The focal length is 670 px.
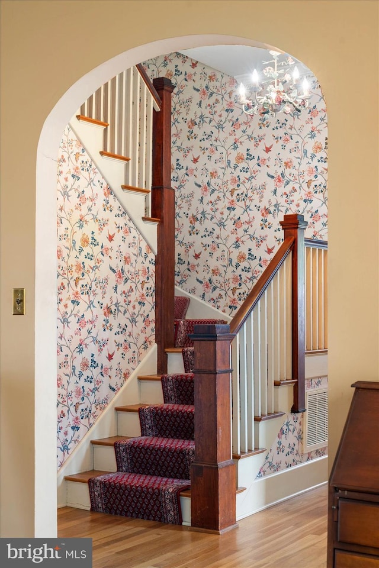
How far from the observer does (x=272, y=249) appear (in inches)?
242

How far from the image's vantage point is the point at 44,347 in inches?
111

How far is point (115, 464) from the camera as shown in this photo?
4.44 m

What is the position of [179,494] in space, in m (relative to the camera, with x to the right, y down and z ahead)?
(-0.06, 1.20, 3.83)

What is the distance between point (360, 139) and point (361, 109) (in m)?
0.10

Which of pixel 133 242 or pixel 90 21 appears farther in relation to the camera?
pixel 133 242

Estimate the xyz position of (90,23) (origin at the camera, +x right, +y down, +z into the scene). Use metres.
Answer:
(-0.39, -1.04, 2.68)

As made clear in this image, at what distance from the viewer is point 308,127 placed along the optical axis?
6012mm

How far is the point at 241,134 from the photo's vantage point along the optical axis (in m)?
6.36

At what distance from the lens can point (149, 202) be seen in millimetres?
5234

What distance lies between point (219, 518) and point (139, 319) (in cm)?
175

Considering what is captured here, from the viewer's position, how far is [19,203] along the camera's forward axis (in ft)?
9.27

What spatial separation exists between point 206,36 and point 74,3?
2.14 ft

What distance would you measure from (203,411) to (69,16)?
217cm

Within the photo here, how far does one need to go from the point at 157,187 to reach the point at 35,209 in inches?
103

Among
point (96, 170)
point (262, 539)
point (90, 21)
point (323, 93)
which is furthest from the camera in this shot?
point (96, 170)

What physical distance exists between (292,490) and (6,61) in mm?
3292

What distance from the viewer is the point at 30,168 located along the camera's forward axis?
2.80 metres

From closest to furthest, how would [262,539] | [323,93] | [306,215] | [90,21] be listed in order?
1. [323,93]
2. [90,21]
3. [262,539]
4. [306,215]

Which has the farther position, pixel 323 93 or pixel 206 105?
pixel 206 105

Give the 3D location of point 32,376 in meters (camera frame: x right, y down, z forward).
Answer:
(-0.65, 0.38, 2.78)

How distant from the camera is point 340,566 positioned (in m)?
1.76

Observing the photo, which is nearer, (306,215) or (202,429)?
(202,429)
